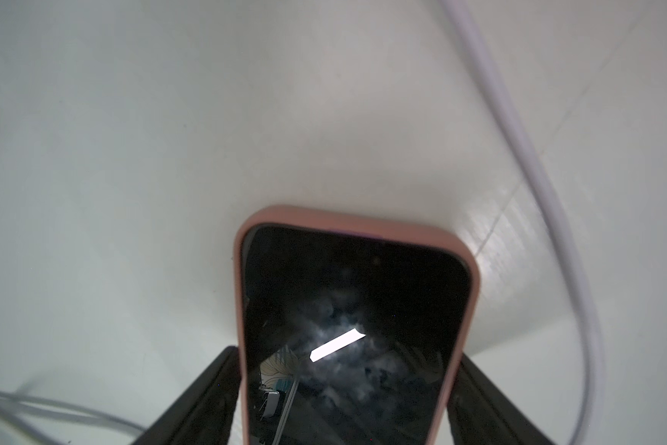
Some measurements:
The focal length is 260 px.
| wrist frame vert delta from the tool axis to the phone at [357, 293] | up 1.3 in |
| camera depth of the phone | 3.0 in |
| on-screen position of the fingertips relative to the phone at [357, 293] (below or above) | below |
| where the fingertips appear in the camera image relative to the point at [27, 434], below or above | above |
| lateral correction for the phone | right 0.2 in |
